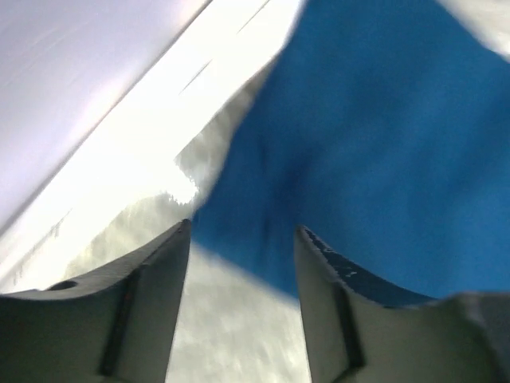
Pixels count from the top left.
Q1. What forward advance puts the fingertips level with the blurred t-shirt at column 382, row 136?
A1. ~3.0 in

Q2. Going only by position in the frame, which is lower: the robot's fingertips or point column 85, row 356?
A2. point column 85, row 356

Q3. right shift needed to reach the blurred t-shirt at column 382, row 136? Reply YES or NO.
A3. YES

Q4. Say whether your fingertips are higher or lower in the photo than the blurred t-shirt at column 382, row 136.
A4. lower

